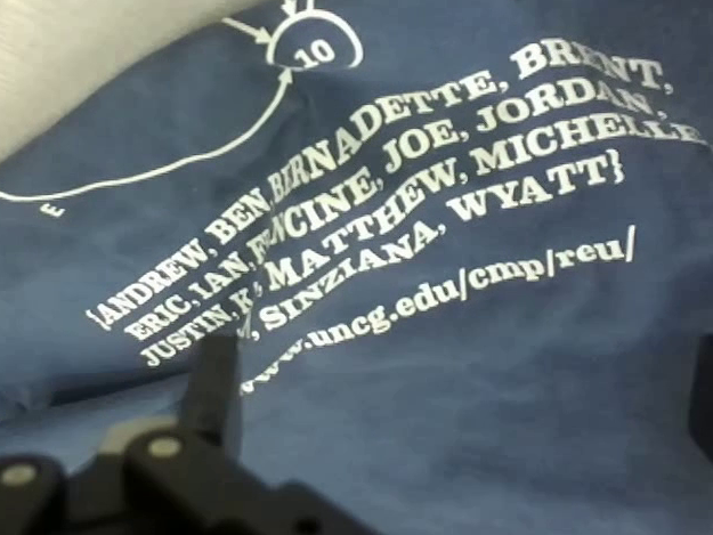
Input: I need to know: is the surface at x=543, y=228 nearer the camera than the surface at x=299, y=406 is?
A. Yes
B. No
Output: A.
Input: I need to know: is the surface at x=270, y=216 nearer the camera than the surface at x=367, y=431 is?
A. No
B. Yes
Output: B.
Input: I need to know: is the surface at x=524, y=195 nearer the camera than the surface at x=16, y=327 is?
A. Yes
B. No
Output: A.
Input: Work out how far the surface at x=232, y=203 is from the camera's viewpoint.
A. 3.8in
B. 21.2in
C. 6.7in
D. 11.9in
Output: D.
